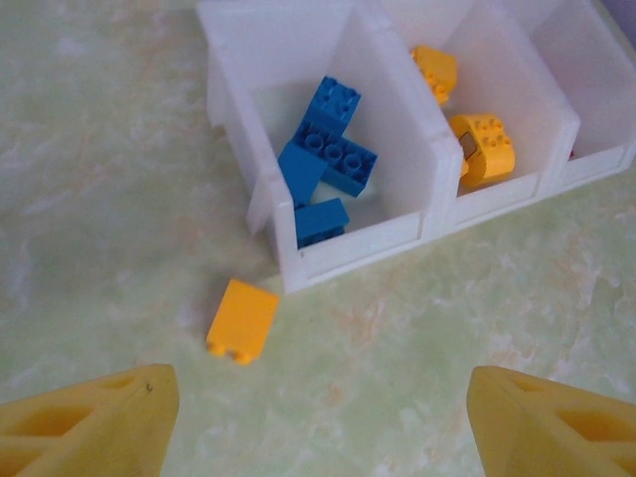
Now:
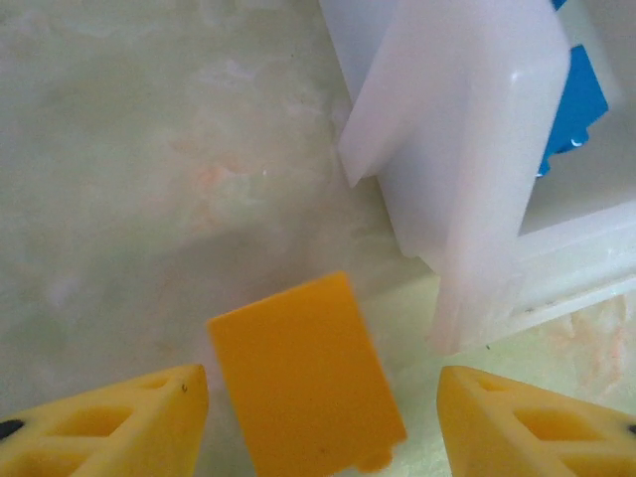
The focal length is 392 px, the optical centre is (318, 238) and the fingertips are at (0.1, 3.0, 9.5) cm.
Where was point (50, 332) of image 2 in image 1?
[116, 293]
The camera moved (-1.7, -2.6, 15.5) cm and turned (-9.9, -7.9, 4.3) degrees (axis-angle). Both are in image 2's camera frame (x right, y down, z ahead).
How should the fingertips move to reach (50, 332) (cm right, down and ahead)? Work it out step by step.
Same point in image 1: (116, 293)
Lens distortion: small
With the camera's turn undone = (116, 293) rotated by (9.9, 7.9, -4.3) degrees = (184, 236)
Shift in x = 184 - 50 = 134 px
Pixels from centre = 184 - 318 = -134 px
Depth = (focal length × move right - pixels from centre × move ahead) / shift = (392 × (-1.7) - (-134) × 15.5) / 134 = (-666.4 - (-2077)) / 134 = 1410.6 / 134 = 10.5 cm
Right of the camera = (x - centre x) × depth / focal length = (50 - 318) × 10.5 / 392 = -7.2 cm
Down from the camera = (y - centre y) × depth / focal length = (332 - 238) × 10.5 / 392 = 2.5 cm
From the fingertips = (right, down, depth) - fingertips = (-7.2, 2.5, 10.5) - (0.1, 3.0, 9.5) = (-7.3, -0.5, 1.0) cm
Between the fingers? no
